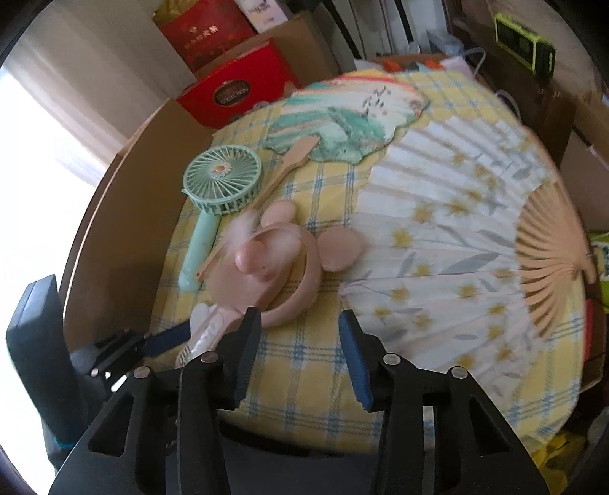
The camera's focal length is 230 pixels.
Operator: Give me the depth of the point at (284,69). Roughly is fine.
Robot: approx. 46 centimeters
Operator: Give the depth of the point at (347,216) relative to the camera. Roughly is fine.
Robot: approx. 18 centimeters
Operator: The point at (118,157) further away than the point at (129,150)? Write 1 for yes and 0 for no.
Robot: 1
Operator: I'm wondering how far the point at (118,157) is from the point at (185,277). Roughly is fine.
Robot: approx. 41 centimeters
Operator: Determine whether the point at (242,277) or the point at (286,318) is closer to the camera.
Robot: the point at (286,318)
